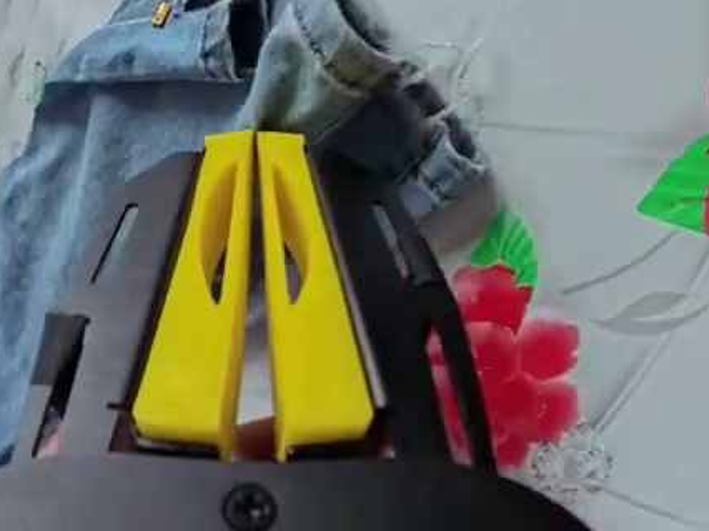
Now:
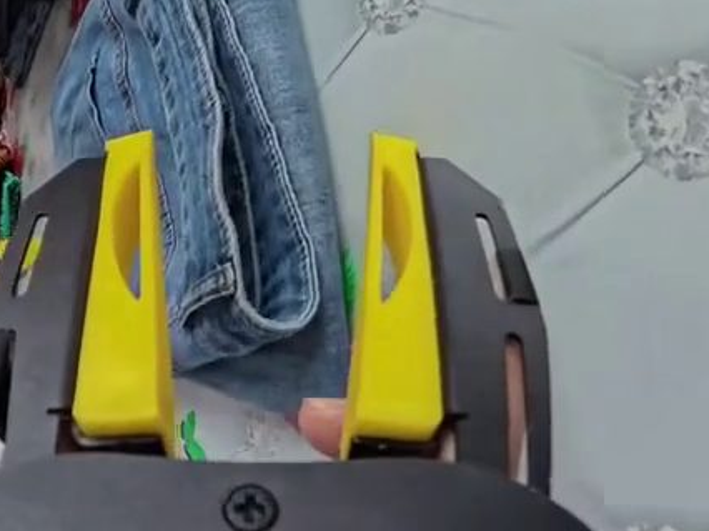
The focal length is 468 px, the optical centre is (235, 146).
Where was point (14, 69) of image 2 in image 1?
out of view
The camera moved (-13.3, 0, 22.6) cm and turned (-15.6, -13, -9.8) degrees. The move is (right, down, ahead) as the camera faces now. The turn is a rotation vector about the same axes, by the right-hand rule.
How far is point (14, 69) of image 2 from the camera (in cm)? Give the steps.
Same point in image 1: out of view, so can't triangulate
Depth by eye: about 106.7 cm
